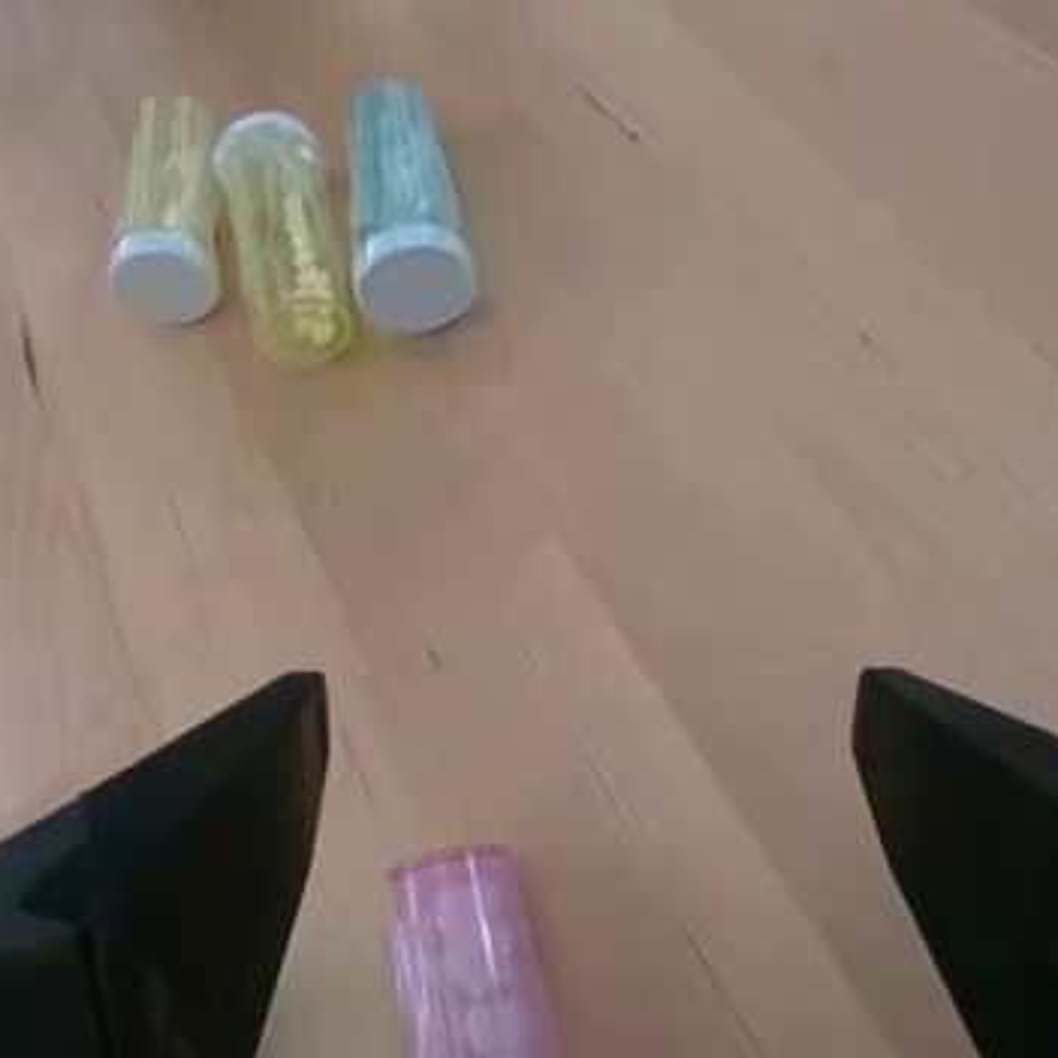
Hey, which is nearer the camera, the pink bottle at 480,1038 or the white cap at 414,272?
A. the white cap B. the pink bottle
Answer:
B.
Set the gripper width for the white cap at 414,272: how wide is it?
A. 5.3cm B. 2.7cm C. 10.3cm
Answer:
B.
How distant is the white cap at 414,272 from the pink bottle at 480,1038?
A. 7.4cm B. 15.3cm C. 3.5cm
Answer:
B.
